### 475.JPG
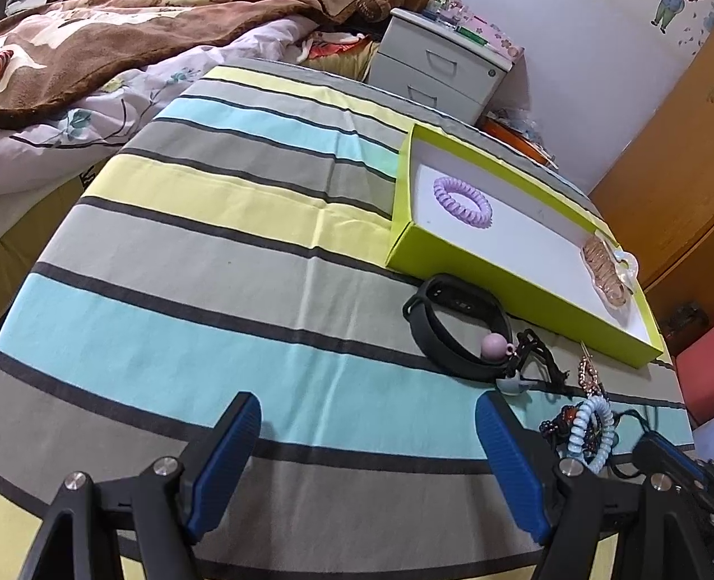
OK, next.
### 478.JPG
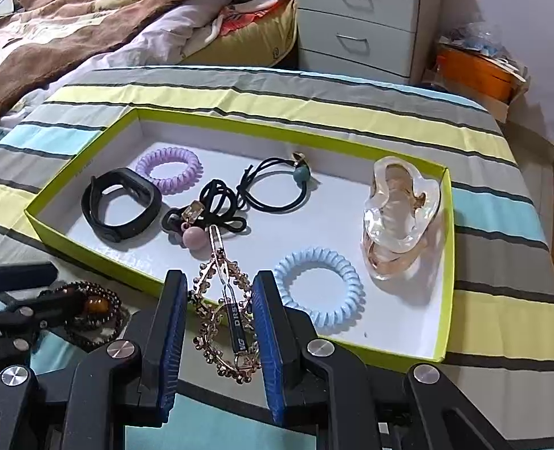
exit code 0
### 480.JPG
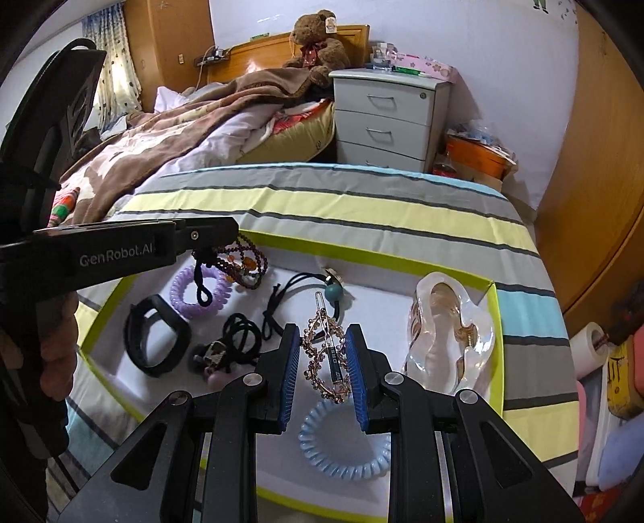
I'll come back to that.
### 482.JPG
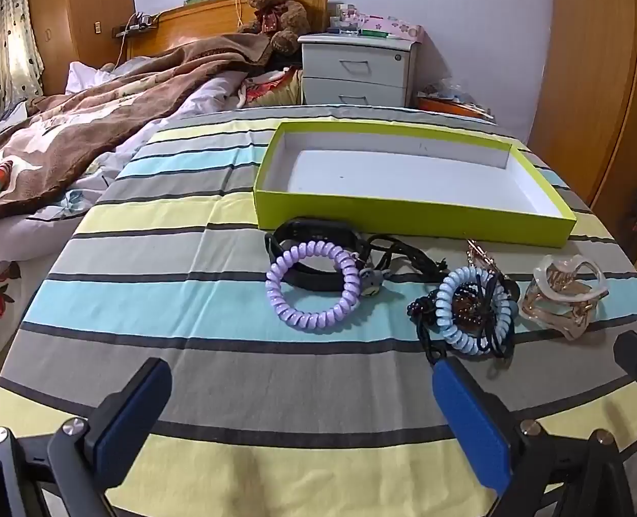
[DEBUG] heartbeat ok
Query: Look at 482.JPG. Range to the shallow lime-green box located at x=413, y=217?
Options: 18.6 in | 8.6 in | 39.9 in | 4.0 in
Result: 8.6 in
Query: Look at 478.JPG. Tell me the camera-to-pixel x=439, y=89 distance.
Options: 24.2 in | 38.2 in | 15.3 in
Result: 38.2 in
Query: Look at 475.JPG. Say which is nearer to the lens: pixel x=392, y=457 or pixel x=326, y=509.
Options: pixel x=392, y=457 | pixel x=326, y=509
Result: pixel x=326, y=509
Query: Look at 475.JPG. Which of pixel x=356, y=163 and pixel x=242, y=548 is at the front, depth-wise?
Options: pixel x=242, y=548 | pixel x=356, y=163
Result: pixel x=242, y=548
